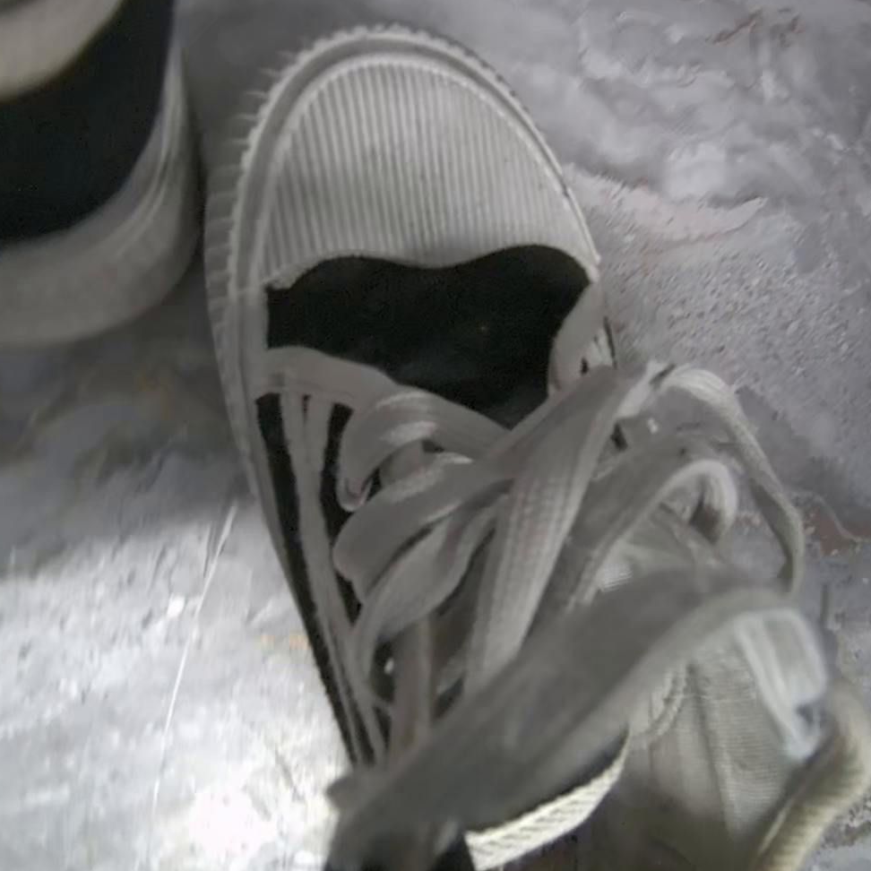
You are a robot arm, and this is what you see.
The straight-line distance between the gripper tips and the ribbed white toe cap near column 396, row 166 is 128 millimetres.
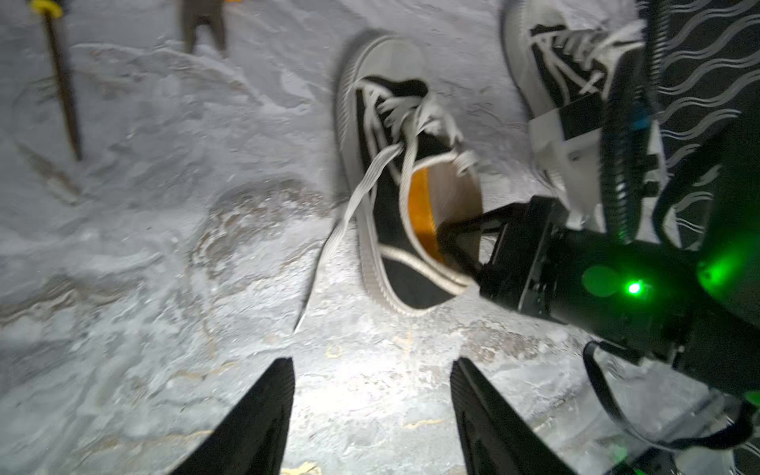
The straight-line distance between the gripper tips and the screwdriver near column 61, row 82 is 284 millimetres.
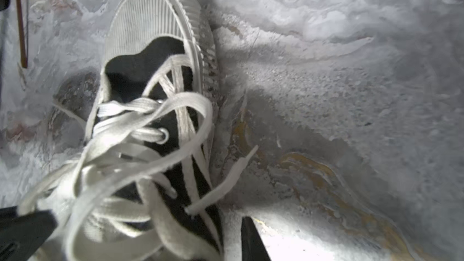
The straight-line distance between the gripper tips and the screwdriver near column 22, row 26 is 381 millimetres.
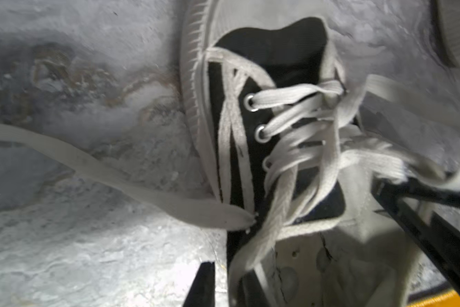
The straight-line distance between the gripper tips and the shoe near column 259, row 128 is 71 millimetres.
